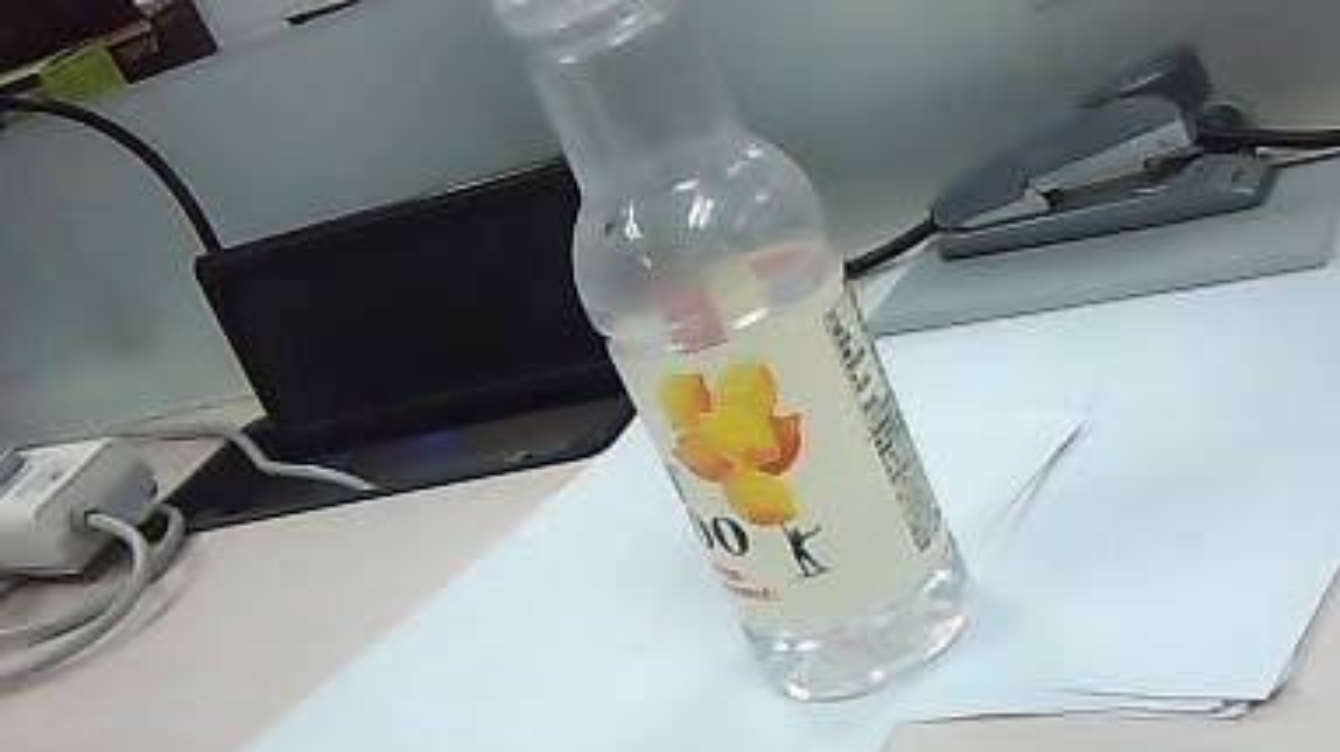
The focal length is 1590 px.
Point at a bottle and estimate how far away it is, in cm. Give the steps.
Position in the image: (711, 281)
Edge pixels: (613, 350), (830, 244)
Span in the image = sqrt((830 - 613)^2 + (350 - 244)^2) = 242 px
Real span ≈ 5.8 cm
Distance from the camera = focal length * real span / span in the image = 1590 * 5.8 / 242 = 38.1 cm
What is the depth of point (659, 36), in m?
0.357
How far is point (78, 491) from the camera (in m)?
0.691
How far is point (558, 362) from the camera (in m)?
0.728
